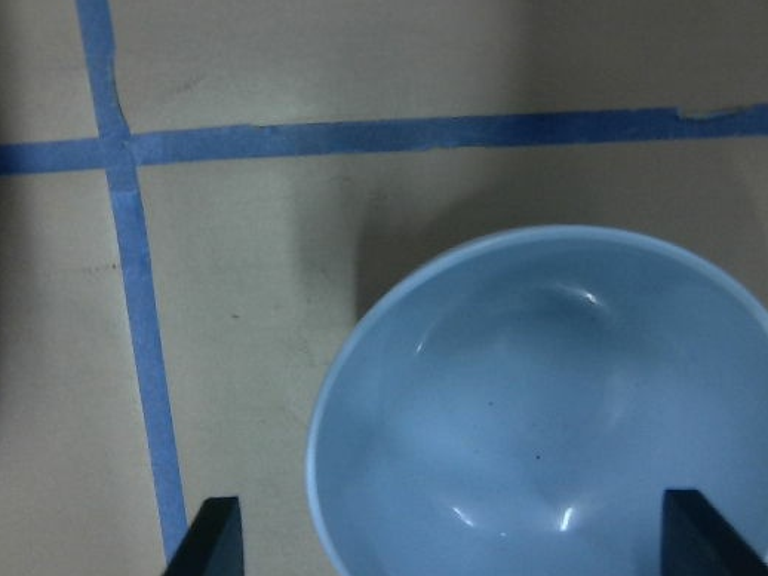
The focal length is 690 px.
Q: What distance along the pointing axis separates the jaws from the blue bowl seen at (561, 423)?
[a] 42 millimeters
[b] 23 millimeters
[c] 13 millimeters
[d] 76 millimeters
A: [d] 76 millimeters
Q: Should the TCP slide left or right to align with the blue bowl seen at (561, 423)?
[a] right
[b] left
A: [a] right
